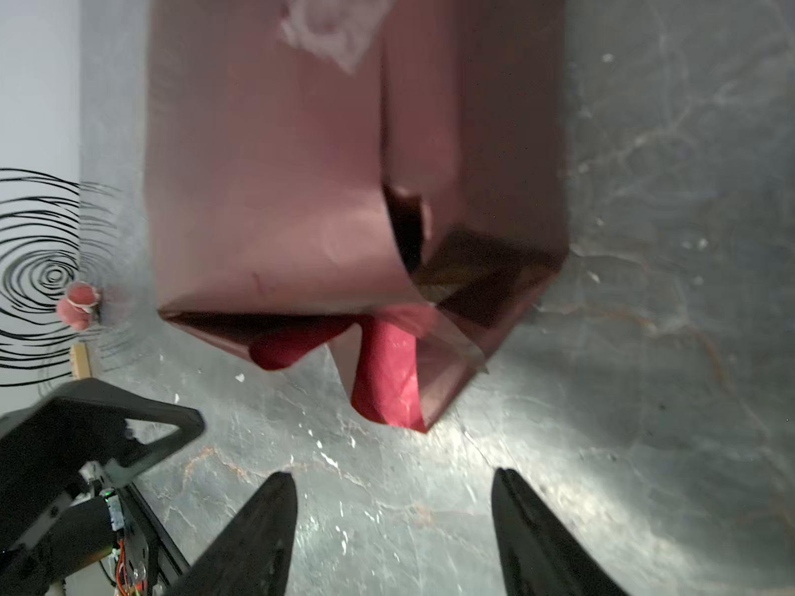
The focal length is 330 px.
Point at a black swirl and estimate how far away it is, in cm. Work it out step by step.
Location: (17, 251)
Opposite edges: (20, 169), (20, 385)
Span in pixels = 385 - 169 = 216 px
Actual span ≈ 31.6 cm
Distance = focal length × actual span / span in pixels = 330 × 31.6 / 216 = 48.3 cm
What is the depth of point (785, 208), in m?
0.086
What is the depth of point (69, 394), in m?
0.189
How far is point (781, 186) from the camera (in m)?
0.087
